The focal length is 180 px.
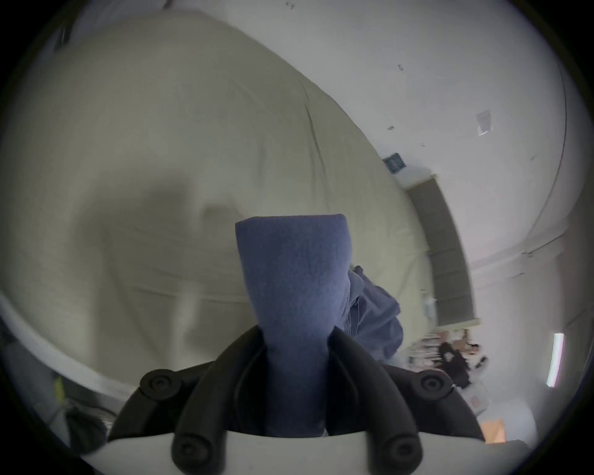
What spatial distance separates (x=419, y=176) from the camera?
1.210 metres

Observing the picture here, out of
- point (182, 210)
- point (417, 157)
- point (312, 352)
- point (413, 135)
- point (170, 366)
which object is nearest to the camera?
point (312, 352)

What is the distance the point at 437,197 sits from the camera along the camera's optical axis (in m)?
1.096

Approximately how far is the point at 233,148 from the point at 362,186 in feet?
1.324

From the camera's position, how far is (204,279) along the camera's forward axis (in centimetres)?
16.5

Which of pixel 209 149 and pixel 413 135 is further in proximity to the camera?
pixel 413 135

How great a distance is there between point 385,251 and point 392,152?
1.019 m

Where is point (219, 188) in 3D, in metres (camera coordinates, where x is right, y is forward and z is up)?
(-0.101, 0.210, 0.066)

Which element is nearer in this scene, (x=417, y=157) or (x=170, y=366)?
(x=170, y=366)

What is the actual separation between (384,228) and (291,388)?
1.729 ft

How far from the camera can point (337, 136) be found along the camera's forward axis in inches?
21.48

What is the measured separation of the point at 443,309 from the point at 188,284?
1.287 meters

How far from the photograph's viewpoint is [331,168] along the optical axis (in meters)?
0.413

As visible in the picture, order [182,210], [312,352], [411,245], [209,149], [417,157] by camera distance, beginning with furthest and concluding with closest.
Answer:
[417,157]
[411,245]
[209,149]
[182,210]
[312,352]

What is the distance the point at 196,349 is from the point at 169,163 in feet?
0.715

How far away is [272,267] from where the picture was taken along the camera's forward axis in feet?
0.244

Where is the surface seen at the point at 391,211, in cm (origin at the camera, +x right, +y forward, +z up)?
(37.2, 62.6, 10.4)

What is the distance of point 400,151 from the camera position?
3.446ft

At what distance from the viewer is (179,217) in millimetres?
167

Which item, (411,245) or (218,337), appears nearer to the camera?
(218,337)

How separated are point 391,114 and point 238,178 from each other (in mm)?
1144

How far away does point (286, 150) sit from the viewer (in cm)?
32.1

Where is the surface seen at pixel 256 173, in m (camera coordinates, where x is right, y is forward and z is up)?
(-0.064, 0.256, 0.100)
